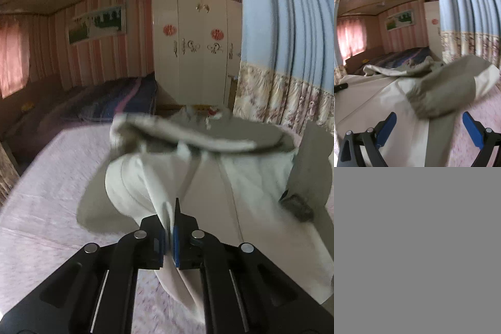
distance camera the spot at pixel x=411, y=26
(in centimetres)
I'd estimate 280 centimeters.

camera to the spot at pixel x=453, y=111 longer than camera to the spot at pixel x=364, y=40?
No

The spot at pixel x=478, y=111 vs the spot at pixel x=414, y=56, which is nearer the lens?
Pretty sure it's the spot at pixel x=478, y=111.

